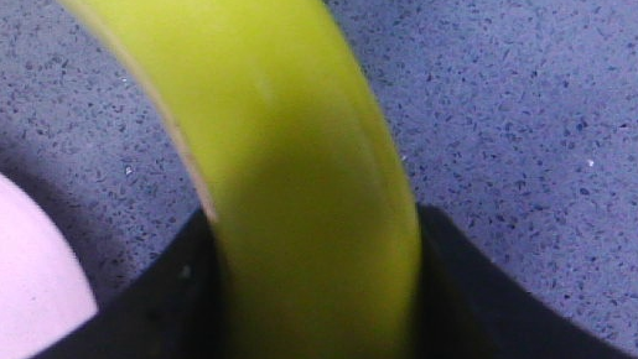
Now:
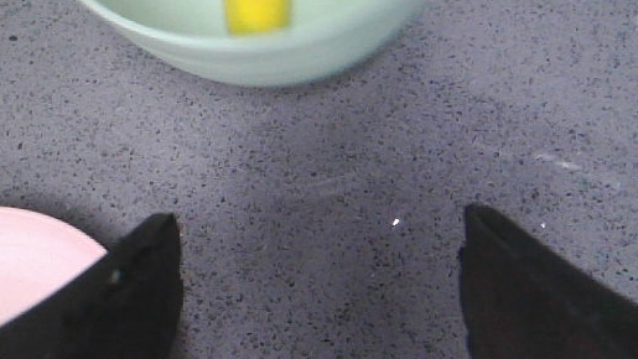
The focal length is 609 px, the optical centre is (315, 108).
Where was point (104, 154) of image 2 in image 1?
[29, 66]
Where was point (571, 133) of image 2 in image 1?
[631, 47]
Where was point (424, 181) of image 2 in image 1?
[440, 107]
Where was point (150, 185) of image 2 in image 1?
[89, 107]
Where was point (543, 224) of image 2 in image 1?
[590, 163]
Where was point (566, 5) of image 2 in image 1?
out of view
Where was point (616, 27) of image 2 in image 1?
out of view
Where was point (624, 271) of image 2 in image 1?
out of view
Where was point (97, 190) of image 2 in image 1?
[19, 112]
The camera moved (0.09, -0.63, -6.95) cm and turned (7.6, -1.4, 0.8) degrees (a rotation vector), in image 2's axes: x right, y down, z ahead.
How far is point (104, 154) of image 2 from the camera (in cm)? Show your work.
Match in image 1: (29, 66)
Lens distortion: small
Without the rotation = (29, 66) rotated by (-7.6, 1.4, -0.8) degrees = (47, 151)
Parallax in x = 47 - 104 = -57 px
Pixels from centre = 47 - 315 = -268 px
Depth = (focal length * move right - pixels from centre * move ahead) / parallax = (609 * 0.09 - (-268) * (-6.95)) / (-57) = (54.81 - 1862.6) / (-57) = -1807.79 / (-57) = 31.7 cm
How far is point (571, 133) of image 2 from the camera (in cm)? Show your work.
Match in image 1: (631, 47)
Lens distortion: small
Without the rotation = (631, 47) rotated by (-7.6, 1.4, -0.8) degrees = (648, 123)
Parallax in x = 648 - 571 = 77 px
Pixels from centre = 648 - 315 = 333 px
Depth = (focal length * move right - pixels from centre * move ahead) / parallax = (609 * 0.09 - 333 * (-6.95)) / 77 = (54.81 - (-2314.35)) / 77 = 2369.16 / 77 = 30.8 cm
